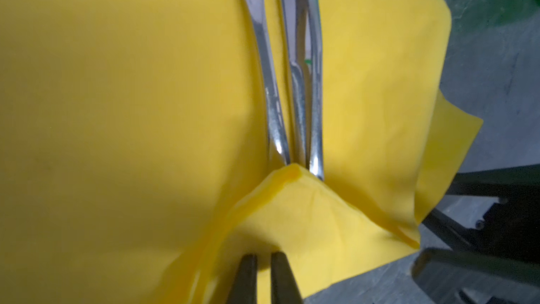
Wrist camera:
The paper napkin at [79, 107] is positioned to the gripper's left.
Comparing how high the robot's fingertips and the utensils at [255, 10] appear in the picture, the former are lower.
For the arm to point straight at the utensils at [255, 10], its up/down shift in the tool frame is 8.6cm up.
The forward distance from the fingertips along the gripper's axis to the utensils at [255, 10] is 2.6cm.
